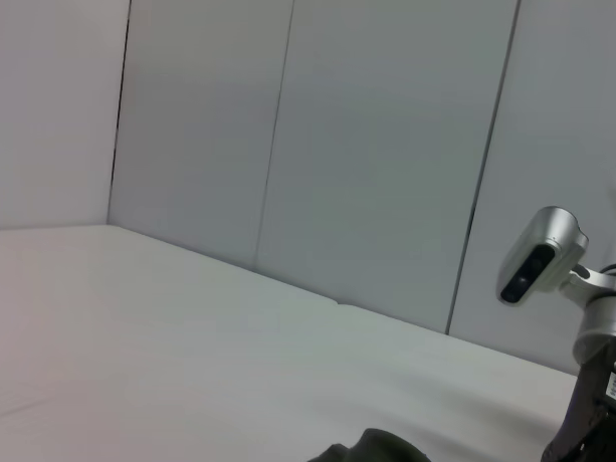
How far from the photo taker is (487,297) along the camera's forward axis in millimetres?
908

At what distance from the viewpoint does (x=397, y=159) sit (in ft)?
3.171

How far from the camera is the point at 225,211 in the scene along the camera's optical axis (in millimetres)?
1156

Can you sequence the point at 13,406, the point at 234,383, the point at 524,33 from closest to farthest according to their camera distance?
the point at 13,406 → the point at 234,383 → the point at 524,33

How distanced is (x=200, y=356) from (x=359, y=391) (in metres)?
0.187

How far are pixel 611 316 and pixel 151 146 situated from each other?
3.104 feet

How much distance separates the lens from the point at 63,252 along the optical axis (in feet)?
3.422

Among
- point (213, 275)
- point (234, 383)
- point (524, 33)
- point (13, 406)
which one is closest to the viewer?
point (13, 406)

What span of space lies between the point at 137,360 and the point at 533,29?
67.3 centimetres

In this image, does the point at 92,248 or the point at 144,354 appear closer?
the point at 144,354

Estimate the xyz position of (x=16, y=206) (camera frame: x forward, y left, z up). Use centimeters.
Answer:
(112.6, 53.1, 4.5)

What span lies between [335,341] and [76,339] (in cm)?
32.7

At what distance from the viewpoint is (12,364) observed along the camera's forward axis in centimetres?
61.0

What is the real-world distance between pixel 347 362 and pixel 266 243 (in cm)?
39.7

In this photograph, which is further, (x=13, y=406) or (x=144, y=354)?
(x=144, y=354)

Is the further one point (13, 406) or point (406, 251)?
point (406, 251)

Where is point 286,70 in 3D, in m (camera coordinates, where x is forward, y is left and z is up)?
(1.060, 0.036, 0.276)

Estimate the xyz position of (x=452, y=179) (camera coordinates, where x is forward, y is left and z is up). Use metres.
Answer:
(0.923, -0.217, 0.078)

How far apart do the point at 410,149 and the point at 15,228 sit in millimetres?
728

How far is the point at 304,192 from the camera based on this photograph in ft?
3.479

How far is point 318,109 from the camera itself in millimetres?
1034

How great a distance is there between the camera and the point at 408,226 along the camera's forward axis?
96.5cm

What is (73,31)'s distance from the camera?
1.138 metres
